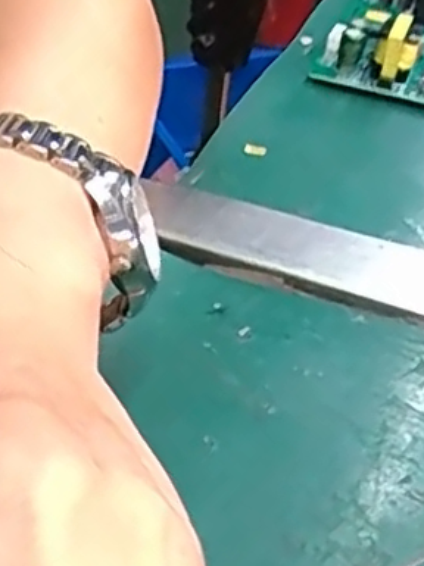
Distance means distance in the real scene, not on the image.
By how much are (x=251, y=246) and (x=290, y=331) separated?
0.117ft

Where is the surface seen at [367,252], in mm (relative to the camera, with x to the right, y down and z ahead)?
(54, -10, 303)

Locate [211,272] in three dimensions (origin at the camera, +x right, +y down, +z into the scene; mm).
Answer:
(0, -3, 294)

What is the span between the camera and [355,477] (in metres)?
0.230

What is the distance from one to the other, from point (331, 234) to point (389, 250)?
0.020 metres

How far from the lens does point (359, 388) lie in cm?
26.0

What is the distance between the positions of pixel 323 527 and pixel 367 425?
41 mm

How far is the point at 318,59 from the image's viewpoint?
41.4 cm

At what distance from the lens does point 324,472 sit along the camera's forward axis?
0.760ft

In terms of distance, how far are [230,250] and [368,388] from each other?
6.9 centimetres

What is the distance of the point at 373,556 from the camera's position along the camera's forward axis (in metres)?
0.211

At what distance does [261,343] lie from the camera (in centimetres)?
27.2

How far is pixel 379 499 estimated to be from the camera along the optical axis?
225 mm

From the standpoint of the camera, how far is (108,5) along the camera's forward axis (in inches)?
12.13

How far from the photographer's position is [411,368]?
0.879ft

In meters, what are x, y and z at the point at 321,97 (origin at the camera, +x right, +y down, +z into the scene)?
(0.048, -0.081, 0.395)
